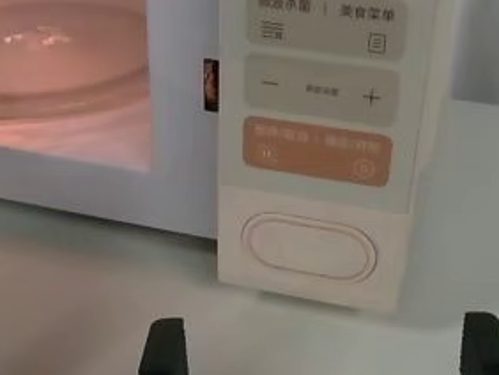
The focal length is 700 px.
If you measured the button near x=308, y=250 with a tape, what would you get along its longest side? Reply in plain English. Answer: About 2.2 in.
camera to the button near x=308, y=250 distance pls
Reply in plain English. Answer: Somewhere near 11.6 in.
